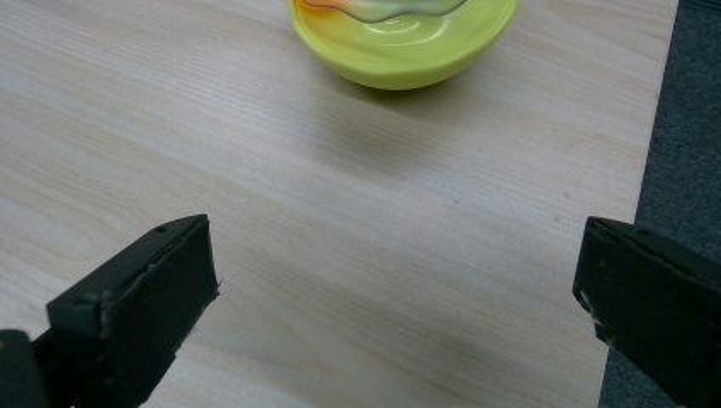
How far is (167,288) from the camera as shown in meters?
0.07

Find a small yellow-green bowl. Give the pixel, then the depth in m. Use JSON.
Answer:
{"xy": [403, 43], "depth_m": 0.125}

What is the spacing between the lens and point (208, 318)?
13.6 cm

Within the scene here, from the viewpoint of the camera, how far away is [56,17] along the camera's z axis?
188mm

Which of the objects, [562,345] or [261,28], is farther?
[261,28]

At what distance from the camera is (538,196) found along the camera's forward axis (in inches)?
5.79

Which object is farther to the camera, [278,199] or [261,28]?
[261,28]

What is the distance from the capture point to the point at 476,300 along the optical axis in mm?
135

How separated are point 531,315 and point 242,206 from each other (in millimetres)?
117

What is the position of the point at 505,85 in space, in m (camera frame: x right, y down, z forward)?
(0.065, -0.053, 0.165)

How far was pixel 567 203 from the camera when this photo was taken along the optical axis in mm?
146

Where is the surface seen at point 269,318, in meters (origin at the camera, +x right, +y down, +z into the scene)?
(-0.033, 0.042, 0.135)

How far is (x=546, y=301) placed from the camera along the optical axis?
0.13 m

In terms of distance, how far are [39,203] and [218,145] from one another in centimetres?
7.7

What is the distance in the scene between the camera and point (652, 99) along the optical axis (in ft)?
0.53

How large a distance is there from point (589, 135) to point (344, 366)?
136 mm

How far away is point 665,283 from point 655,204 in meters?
0.93
